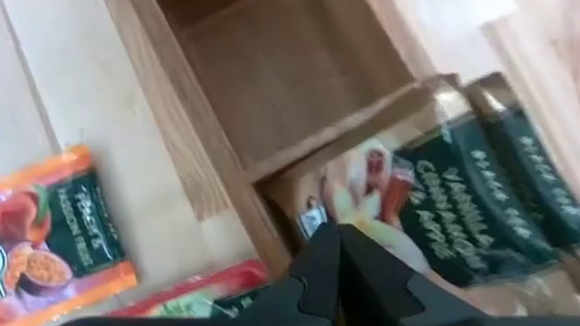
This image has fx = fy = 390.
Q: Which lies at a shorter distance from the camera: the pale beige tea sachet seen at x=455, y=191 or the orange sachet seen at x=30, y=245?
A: the pale beige tea sachet
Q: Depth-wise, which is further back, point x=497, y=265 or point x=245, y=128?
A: point x=245, y=128
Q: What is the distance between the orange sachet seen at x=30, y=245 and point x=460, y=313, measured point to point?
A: ~173 mm
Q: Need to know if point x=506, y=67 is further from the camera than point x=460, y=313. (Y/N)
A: Y
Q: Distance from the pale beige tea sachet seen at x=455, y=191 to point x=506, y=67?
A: ~104 mm
